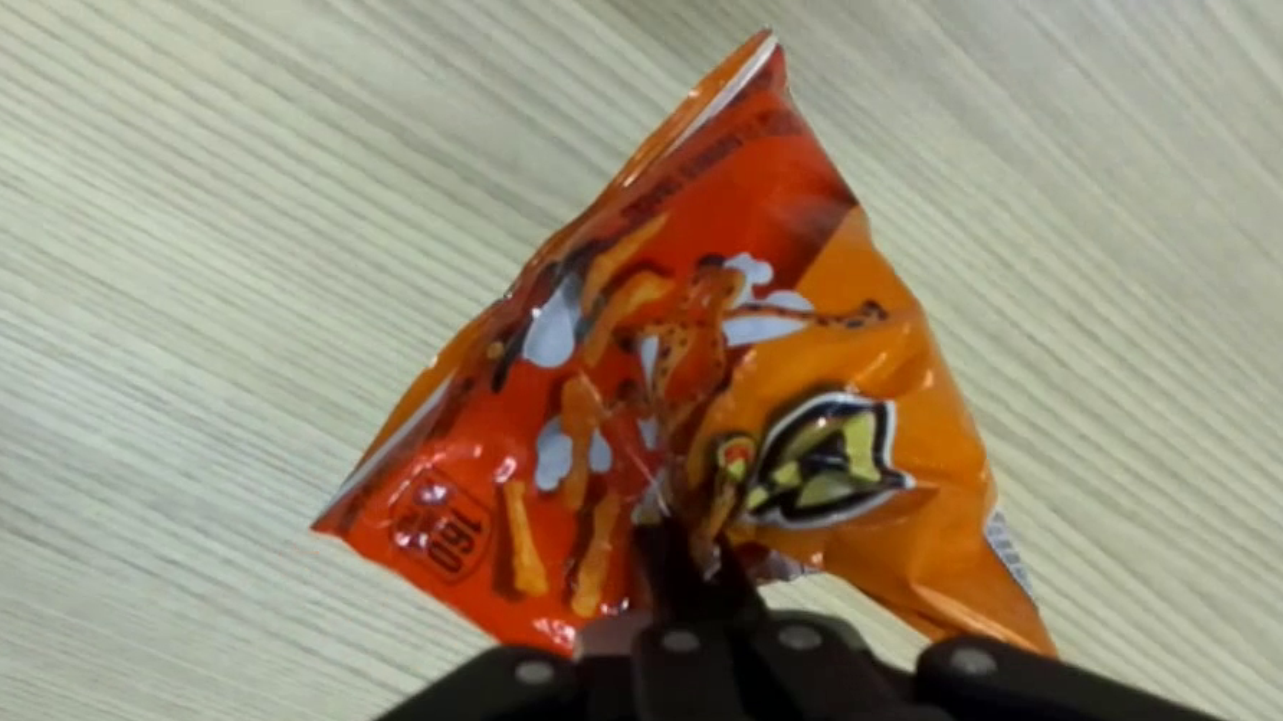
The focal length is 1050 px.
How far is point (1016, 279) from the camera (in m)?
0.330
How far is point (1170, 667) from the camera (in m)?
0.407
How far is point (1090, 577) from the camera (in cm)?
38.3
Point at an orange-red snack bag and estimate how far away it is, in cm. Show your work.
Pixel: (701, 380)
Edges: (434, 596), (926, 330)
Size in the image = √((926 - 434)² + (596 - 330)²) = 559 px
Real size ≈ 8.1 cm
Distance from the camera = focal length × real size / size in the image = 1050 × 8.1 / 559 = 15.2 cm
